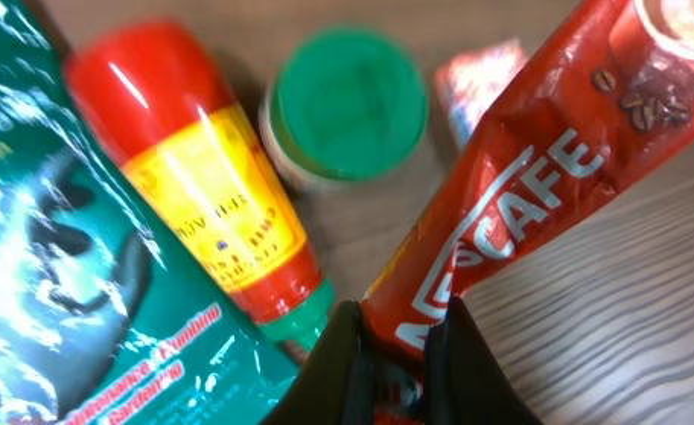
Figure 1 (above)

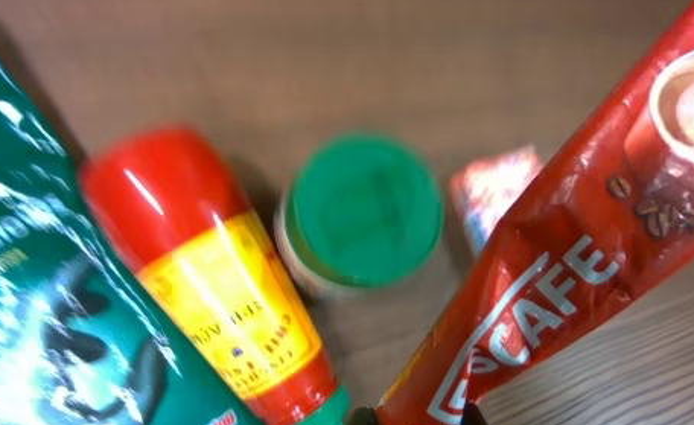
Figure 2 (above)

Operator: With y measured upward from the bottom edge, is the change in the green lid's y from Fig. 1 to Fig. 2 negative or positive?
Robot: Negative
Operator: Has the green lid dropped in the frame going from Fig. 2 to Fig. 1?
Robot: No
